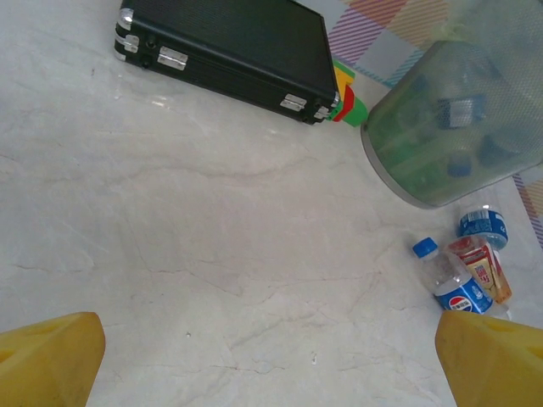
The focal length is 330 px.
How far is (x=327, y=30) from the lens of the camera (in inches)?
24.94

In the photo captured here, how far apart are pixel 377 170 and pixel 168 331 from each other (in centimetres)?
40.0

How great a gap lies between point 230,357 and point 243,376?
0.021 metres

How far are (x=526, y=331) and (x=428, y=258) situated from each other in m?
0.429

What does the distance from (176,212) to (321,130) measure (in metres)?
0.281

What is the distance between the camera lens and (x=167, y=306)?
0.996 ft

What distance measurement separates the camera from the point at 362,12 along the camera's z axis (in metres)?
0.605

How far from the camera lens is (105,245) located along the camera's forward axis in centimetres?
30.2

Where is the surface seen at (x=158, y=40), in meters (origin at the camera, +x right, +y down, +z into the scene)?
(-0.122, -0.185, 0.372)

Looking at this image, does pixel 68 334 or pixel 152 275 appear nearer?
pixel 68 334

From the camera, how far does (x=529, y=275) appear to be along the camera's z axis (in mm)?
626

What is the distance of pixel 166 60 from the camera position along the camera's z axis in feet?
1.289

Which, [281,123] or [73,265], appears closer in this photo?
[73,265]

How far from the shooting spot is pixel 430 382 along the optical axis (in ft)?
1.326

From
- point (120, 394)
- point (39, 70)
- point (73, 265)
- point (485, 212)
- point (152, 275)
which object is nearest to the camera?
point (120, 394)

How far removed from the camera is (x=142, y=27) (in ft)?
1.179

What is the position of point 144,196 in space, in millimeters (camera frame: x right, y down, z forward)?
(-125, -9, 340)

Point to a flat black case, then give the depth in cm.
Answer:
[229, 47], 40.6 cm

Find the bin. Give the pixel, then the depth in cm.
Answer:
(450, 136), 43.7 cm
